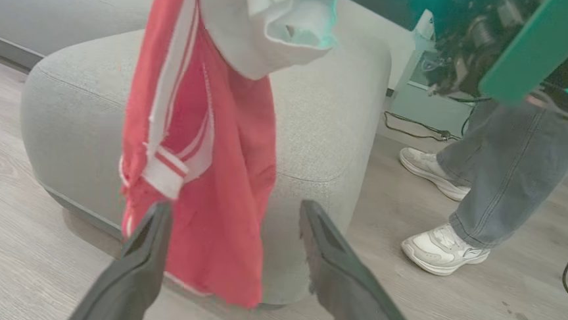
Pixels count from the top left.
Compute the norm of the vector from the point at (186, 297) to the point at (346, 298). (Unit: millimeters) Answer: About 585 mm apart.
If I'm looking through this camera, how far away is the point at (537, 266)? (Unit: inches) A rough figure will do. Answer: 39 in, roughly.
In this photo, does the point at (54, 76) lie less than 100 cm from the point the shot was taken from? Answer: yep
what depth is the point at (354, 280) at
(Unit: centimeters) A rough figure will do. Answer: The depth is 8 cm.
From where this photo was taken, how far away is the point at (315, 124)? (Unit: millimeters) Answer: It's 482 mm away.
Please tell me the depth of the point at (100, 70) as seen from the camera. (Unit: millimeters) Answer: About 471 mm.
